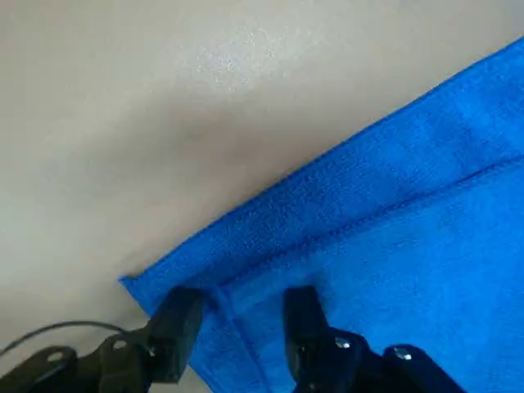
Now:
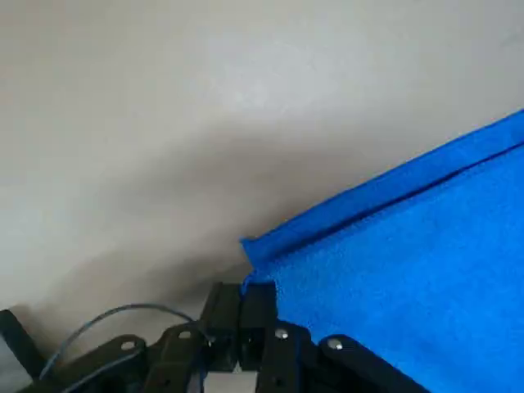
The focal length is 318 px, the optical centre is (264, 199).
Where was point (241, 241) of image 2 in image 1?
[120, 279]
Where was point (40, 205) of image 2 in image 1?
out of view
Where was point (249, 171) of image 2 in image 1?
[114, 195]
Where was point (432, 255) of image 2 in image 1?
[350, 271]
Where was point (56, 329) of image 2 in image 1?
out of view
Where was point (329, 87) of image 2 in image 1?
[195, 79]
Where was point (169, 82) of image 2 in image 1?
out of view
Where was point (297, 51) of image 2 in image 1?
[145, 36]
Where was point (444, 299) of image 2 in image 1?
[370, 318]
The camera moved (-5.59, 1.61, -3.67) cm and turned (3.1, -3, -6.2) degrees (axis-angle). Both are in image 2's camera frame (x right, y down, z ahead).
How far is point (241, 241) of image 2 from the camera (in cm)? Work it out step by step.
Match in image 1: (120, 279)
Lens distortion: small
Corrected for the turn = (120, 279) rotated by (-3.1, 3, 6.2) degrees = (129, 280)
Shift in x = 129 − 241 = -112 px
Pixels from centre = 129 − 264 = -135 px
Depth = (focal length × move right − pixels from centre × move ahead) / shift = (318 × (-5.59) − (-135) × (-3.67)) / (-112) = (-1777.62 − 495.45) / (-112) = -2273.07 / (-112) = 20.3 cm
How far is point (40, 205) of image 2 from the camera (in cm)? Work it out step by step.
Match in image 1: out of view, so can't triangulate
Depth by eye ≈ 20.3 cm
